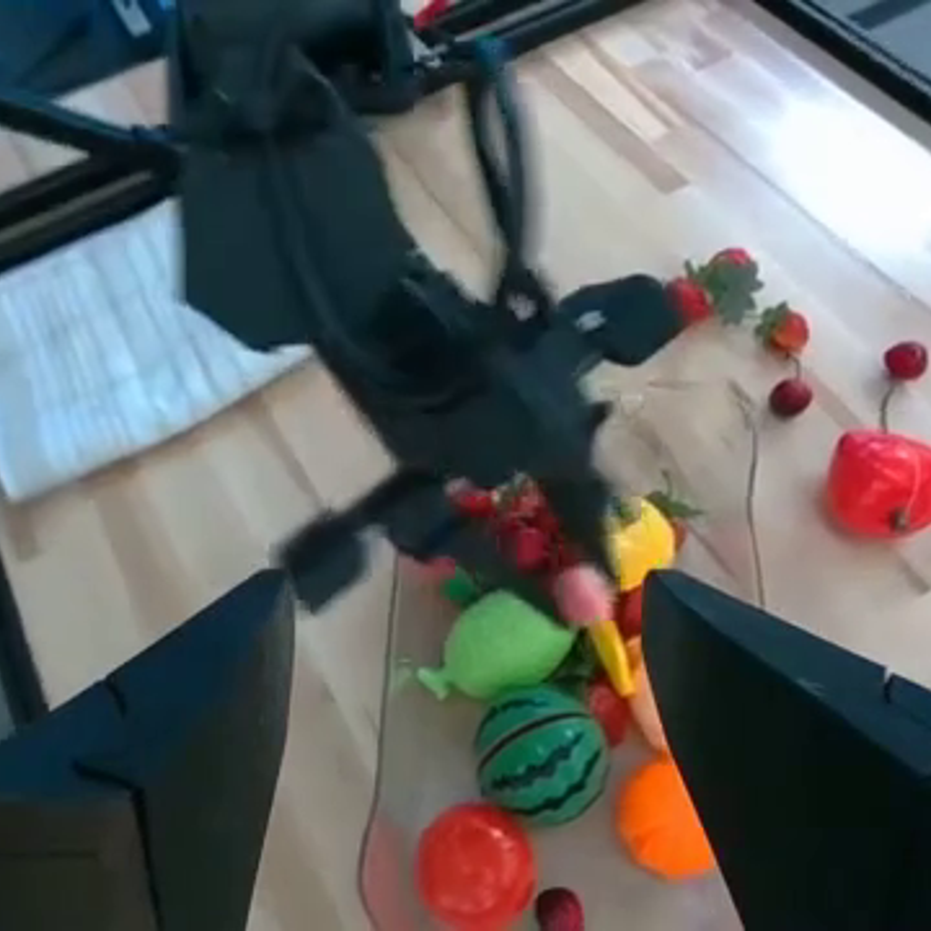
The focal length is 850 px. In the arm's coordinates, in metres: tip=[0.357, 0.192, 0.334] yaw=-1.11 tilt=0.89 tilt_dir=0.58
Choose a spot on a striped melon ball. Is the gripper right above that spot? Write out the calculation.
Striped melon ball: pixel (544, 751)
Spot straight below the gripper: (528, 847)
Error right in the picture ≈ 0.010 m
Error up in the picture ≈ 0.036 m
Picture right, in the arm's axes = (cos(yaw), sin(yaw)) = (cos(-1.11), sin(-1.11)) = (0.445, -0.896)
Picture up, in the arm's axes = (-sin(yaw), cos(yaw)) = (0.896, 0.445)
Move = error right * picture right + error up * picture up = 0.010 * (0.445, -0.896) + 0.036 * (0.896, 0.445) = (0.037, 0.007) m
Target = tip + move = (0.357, 0.192) + (0.037, 0.007) = (0.394, 0.199) m
Distance to move = sqrt(0.037^2 + 0.007^2) = 0.038 m
Lined up (within 0.02 m)? 0.038 >= 0.02, so no
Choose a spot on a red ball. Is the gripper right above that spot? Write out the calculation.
Red ball: pixel (474, 841)
Spot straight below the gripper: (528, 847)
Error right in the picture ≈ -0.023 m
Error up in the picture ≈ 0.001 m
Picture right, in the arm's axes = (cos(yaw), sin(yaw)) = (cos(-1.11), sin(-1.11)) = (0.445, -0.896)
Picture up, in the arm's axes = (-sin(yaw), cos(yaw)) = (0.896, 0.445)
Move = error right * picture right + error up * picture up = -0.023 * (0.445, -0.896) + 0.001 * (0.896, 0.445) = (-0.009, 0.021) m
Target = tip + move = (0.357, 0.192) + (-0.009, 0.021) = (0.348, 0.213) m
Distance to move = sqrt((-0.009)^2 + 0.021^2) = 0.023 m
Lined up (within 0.02 m)? 0.023 >= 0.02, so no
